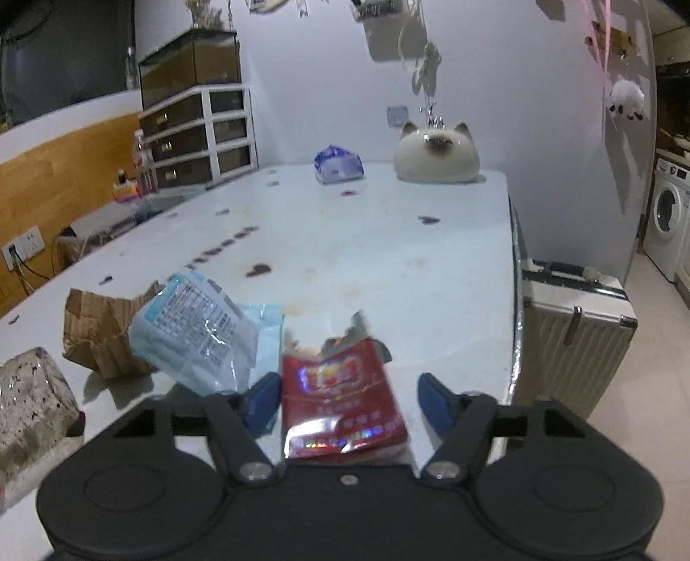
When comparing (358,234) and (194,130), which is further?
(194,130)

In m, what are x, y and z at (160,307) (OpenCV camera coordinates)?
(-0.111, 0.004, 0.163)

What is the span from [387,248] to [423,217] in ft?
0.37

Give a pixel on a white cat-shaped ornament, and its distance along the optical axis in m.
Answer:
(436, 158), 0.549 m

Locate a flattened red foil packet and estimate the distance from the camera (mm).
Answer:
[341, 401], 147 mm

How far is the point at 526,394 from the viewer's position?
71.4 centimetres

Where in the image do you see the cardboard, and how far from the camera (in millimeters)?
(97,332), 190 millimeters

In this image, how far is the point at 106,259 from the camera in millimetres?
435

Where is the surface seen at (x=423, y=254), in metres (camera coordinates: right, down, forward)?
(0.074, -0.047, 0.326)

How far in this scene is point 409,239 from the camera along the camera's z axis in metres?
0.36

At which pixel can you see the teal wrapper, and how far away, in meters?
(199,332), 0.164 meters

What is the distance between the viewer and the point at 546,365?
0.65 m

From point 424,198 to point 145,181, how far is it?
88.2cm

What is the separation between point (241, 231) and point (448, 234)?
289mm

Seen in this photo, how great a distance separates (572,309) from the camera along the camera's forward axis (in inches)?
22.09

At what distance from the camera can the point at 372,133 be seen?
2.526 ft

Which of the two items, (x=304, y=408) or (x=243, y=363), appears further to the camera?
(x=243, y=363)

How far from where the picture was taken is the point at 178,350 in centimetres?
15.5

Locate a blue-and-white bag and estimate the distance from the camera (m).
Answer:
(339, 164), 0.618 m

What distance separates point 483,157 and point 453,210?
36.9 centimetres

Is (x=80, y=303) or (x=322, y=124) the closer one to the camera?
(x=80, y=303)

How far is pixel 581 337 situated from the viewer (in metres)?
0.57
